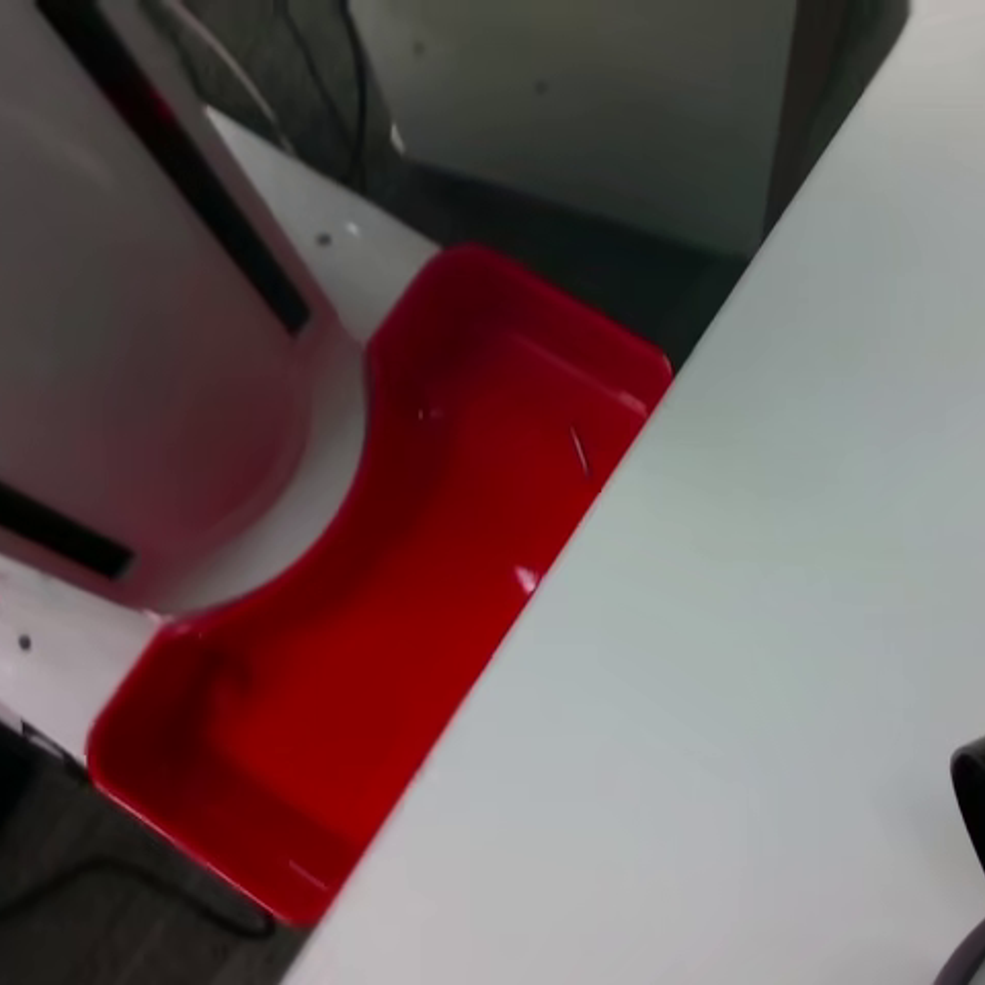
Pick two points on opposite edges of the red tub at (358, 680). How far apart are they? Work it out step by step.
Real size ≈ 37.0 cm
Opposite edges: (186, 852), (552, 293)
Size in the image = √((552 - 186)² + (852 - 293)²) = 668 px
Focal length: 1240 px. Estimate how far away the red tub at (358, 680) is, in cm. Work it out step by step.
Distance from the camera = focal length × real size / size in the image = 1240 × 37.0 / 668 = 68.7 cm
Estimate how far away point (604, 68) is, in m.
0.848
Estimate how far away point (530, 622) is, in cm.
24.2
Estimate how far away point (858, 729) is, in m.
0.232
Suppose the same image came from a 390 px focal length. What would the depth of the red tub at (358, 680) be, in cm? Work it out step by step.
Distance from the camera = focal length × real size / size in the image = 390 × 37.0 / 668 = 21.6 cm
